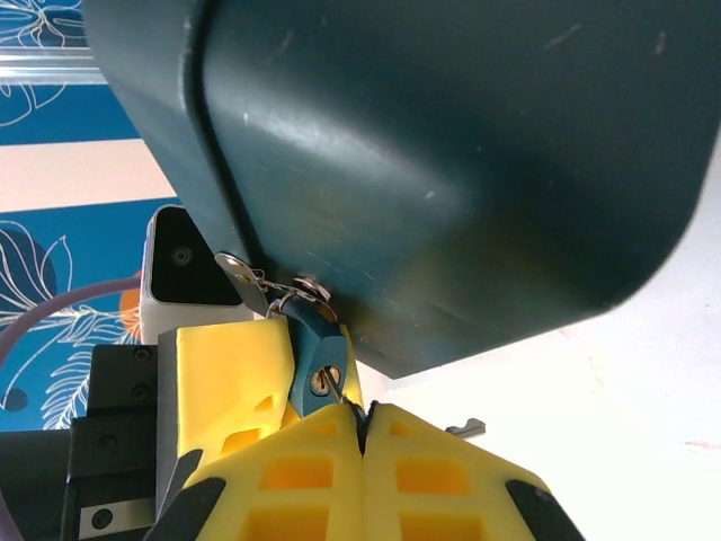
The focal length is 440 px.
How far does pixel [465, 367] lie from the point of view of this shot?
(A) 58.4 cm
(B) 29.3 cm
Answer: (B) 29.3 cm
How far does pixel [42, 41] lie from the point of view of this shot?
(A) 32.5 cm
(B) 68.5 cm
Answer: (B) 68.5 cm
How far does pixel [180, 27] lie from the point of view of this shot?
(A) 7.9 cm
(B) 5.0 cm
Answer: (B) 5.0 cm
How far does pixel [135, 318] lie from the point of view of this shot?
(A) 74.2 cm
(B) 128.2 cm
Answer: (A) 74.2 cm
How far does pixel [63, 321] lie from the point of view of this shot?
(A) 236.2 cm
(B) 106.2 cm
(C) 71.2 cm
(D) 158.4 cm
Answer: (C) 71.2 cm
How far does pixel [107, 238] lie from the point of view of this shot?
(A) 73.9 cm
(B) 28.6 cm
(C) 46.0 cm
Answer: (A) 73.9 cm
